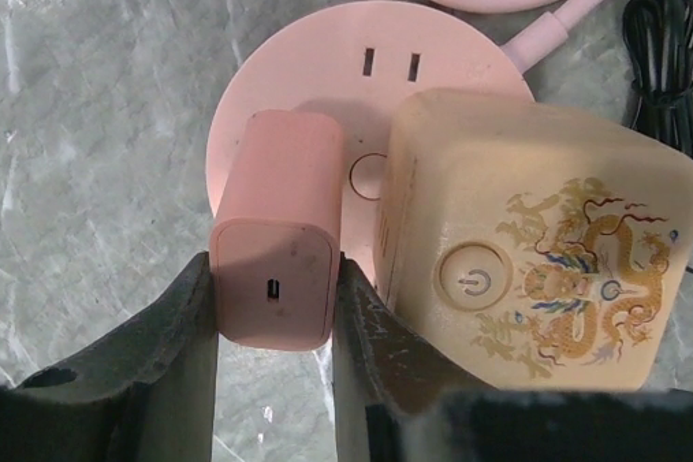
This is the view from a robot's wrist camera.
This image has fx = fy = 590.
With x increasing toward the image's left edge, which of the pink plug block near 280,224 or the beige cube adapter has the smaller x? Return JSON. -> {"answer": "the beige cube adapter"}
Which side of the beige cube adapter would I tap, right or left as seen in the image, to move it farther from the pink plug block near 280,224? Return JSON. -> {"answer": "left"}
